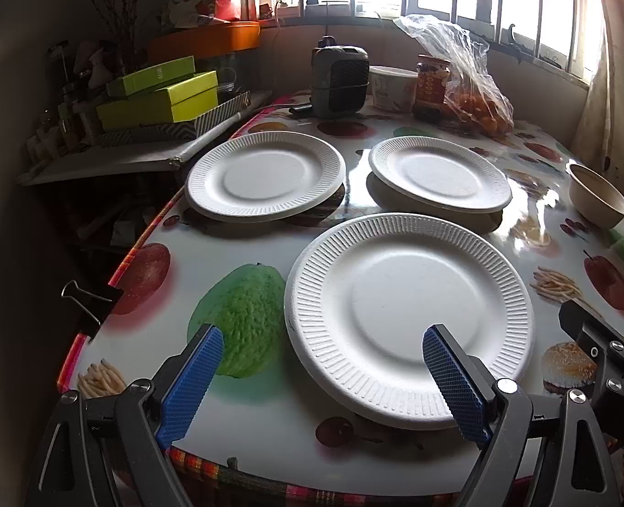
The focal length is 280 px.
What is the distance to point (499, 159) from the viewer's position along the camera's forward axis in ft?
1.180

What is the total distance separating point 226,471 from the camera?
0.109 metres

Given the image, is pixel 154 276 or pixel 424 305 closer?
pixel 424 305

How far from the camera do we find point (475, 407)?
6.1 centimetres

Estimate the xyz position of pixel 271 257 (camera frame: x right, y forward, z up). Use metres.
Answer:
(-0.032, 0.218, -0.003)

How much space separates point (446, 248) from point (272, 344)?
6.09 inches

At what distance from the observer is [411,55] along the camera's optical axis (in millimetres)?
585

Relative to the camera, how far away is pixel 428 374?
0.464ft

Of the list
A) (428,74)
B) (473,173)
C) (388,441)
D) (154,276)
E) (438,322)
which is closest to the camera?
(388,441)

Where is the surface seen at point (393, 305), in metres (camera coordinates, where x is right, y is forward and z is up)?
(0.054, 0.180, -0.035)

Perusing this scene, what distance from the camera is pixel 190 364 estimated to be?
82 mm

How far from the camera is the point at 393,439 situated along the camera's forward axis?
118 millimetres

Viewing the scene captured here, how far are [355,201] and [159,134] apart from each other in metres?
0.412

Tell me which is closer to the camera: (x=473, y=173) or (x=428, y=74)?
(x=473, y=173)

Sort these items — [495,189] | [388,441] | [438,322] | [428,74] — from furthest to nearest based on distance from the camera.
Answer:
[428,74] → [495,189] → [438,322] → [388,441]

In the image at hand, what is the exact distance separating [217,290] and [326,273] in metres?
0.081

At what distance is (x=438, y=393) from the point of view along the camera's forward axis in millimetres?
128

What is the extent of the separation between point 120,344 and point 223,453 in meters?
0.109

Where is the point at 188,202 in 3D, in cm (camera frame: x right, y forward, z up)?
(-12.5, 26.2, 5.1)

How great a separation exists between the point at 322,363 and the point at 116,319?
161 mm

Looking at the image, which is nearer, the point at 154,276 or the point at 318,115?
the point at 154,276

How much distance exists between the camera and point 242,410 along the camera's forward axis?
13.4cm

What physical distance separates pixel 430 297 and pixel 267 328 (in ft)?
0.368
